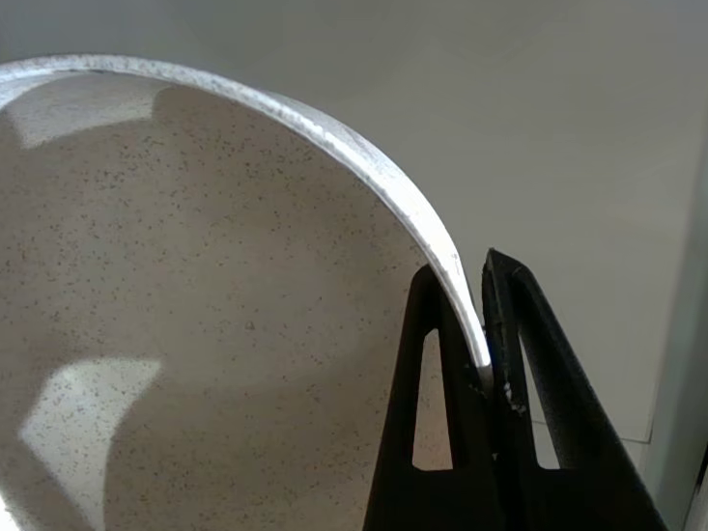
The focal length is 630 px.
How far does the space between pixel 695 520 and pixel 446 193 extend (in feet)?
0.715

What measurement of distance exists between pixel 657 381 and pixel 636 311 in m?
0.044

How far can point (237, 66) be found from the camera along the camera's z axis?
0.262 meters

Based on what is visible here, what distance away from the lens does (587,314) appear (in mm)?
263

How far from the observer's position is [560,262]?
0.253m

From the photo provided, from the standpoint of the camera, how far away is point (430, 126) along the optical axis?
0.242 metres

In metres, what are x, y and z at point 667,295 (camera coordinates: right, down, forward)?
(0.129, 0.012, 0.243)

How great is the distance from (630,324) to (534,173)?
8.2 cm

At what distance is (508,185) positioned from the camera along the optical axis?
24.3 cm

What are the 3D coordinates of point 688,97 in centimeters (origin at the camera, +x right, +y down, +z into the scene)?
(11.0, -5.6, 19.8)

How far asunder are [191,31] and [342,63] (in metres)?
0.065

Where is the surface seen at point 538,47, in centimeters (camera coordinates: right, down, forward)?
(6.2, -7.3, 20.8)

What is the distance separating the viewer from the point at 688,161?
0.210 m

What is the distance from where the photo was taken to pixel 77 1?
0.906ft

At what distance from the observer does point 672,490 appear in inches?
12.00

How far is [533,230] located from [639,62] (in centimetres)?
7.6

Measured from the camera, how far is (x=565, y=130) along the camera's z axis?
0.221 meters

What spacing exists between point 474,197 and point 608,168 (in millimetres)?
54
